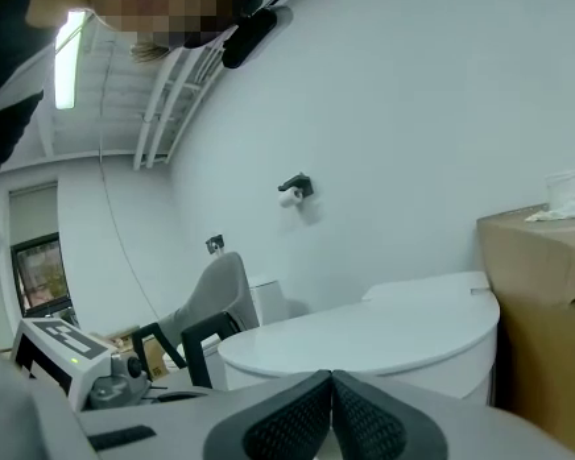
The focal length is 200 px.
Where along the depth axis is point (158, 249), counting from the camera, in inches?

97

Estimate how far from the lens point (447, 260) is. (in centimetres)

64

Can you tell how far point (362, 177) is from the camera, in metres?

0.90

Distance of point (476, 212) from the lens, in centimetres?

56

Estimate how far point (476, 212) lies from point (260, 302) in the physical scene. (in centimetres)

112

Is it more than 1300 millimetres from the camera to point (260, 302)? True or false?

false

